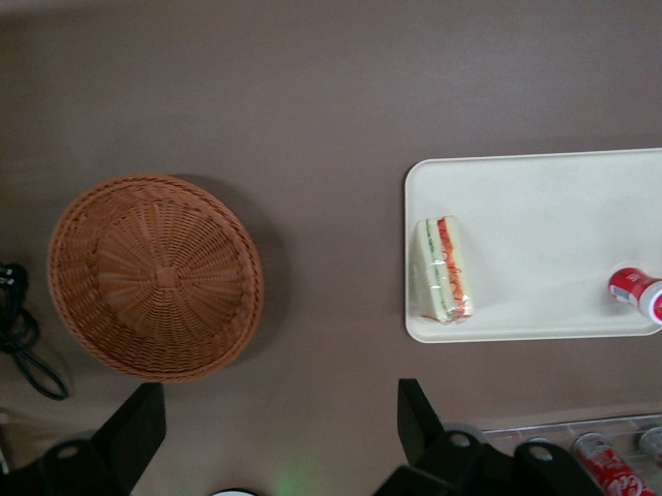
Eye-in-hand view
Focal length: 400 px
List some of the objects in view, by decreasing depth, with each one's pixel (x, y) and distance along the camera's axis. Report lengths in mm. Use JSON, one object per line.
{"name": "black cable", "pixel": [20, 332], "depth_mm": 619}
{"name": "brown wicker basket", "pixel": [153, 275], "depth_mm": 581}
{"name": "red soda can", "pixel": [612, 473], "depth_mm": 561}
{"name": "white tray", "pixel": [544, 237], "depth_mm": 557}
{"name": "wrapped sandwich", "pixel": [439, 276], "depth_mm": 510}

